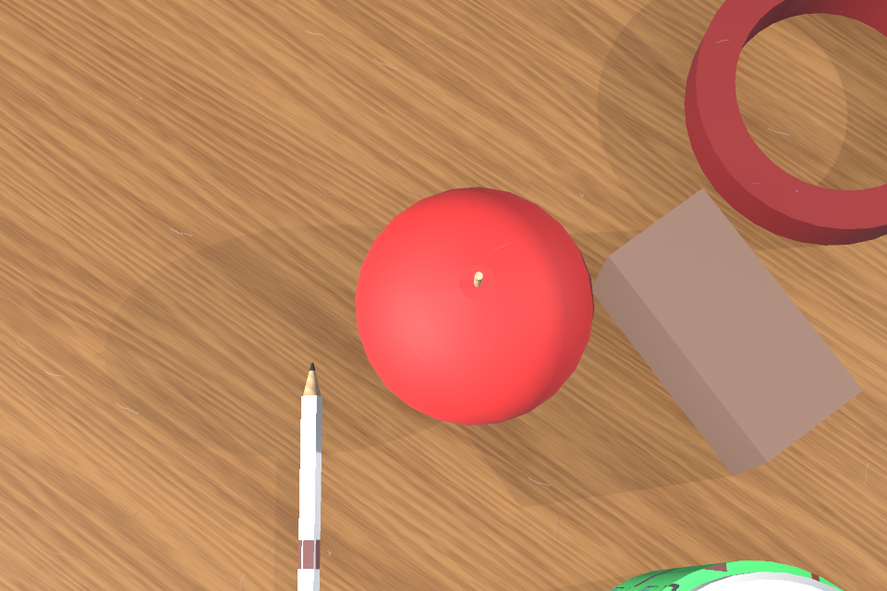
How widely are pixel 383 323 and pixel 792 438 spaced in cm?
13.4

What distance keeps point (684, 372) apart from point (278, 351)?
0.144 metres

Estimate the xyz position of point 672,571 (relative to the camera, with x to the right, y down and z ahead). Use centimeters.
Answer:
(6.9, 8.3, 44.0)

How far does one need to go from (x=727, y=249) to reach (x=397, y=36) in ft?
0.506

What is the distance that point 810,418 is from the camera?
1.520ft

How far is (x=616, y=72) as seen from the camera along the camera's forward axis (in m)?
0.543

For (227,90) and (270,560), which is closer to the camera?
(270,560)

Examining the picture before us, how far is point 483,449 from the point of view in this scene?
0.514m

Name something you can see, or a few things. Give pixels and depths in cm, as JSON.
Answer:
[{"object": "block", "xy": [722, 334], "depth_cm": 46.8}]

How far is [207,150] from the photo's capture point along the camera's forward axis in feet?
1.757

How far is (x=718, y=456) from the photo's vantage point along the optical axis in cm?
51.4

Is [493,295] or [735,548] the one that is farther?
[735,548]

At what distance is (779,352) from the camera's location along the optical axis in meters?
0.467

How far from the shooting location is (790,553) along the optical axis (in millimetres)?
508

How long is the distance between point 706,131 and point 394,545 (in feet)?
0.597

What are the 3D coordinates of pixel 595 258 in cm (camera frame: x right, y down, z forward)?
(5.5, -1.4, 52.9)

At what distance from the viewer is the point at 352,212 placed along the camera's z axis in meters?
0.531
